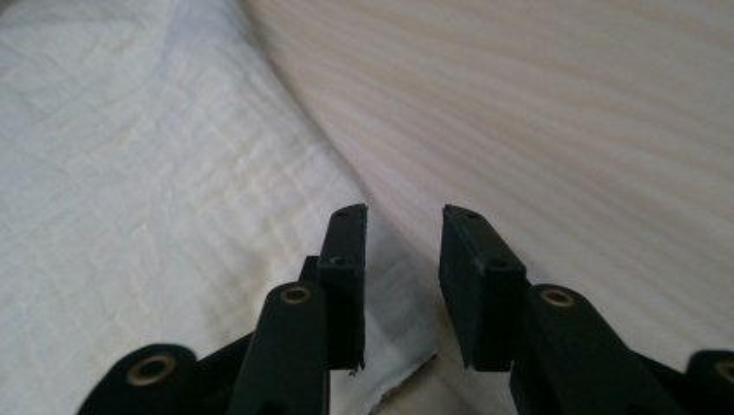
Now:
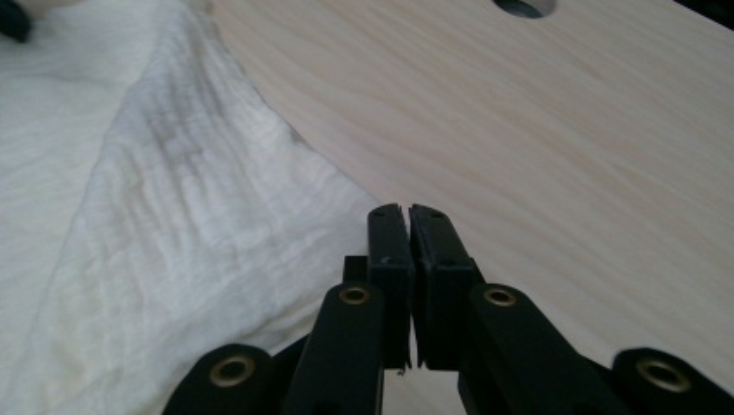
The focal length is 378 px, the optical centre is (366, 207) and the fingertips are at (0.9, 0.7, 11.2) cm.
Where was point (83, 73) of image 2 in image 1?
[112, 11]
